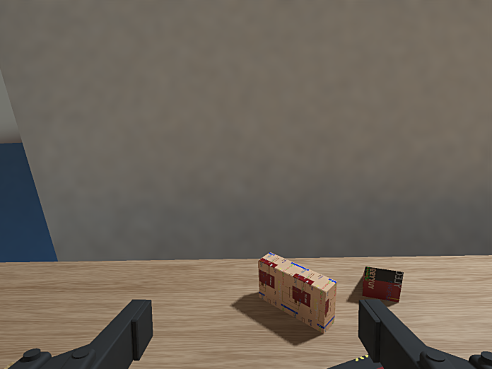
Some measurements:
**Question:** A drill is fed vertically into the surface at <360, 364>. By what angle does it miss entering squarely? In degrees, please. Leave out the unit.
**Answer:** 0

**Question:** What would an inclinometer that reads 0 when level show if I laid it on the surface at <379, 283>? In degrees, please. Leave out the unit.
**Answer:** 90

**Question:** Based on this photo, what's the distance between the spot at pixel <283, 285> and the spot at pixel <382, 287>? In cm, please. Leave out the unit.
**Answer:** 13

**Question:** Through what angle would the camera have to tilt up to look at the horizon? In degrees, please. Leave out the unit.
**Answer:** 21

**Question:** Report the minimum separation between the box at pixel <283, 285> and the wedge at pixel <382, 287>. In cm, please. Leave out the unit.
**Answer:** 6

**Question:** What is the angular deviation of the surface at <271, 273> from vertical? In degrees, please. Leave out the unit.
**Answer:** 0

